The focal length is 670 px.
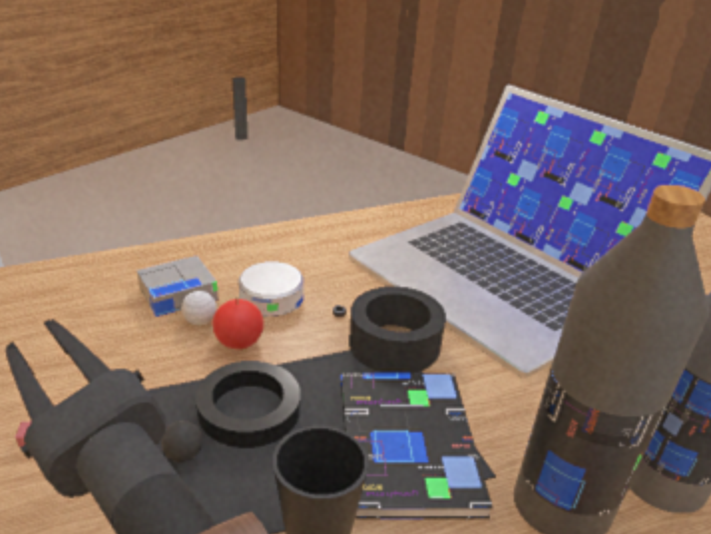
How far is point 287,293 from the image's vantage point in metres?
0.835

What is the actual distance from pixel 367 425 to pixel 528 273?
38.3 centimetres

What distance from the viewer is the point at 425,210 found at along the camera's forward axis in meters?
1.121

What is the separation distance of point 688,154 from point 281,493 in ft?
2.138

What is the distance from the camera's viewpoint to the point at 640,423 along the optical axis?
51.0 centimetres

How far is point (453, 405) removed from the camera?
70.1cm

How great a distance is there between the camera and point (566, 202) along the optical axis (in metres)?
0.960

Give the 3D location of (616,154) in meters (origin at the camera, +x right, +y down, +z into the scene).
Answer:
(0.333, -0.141, 0.917)

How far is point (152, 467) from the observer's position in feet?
1.290

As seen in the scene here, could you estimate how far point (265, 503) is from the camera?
594 mm

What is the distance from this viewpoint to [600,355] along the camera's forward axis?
0.488 meters

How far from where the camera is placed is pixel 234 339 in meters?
0.758

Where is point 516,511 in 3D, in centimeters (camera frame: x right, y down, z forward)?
(14.7, 22.5, 61.1)

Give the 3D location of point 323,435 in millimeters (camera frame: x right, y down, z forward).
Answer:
(-26, 138, 538)
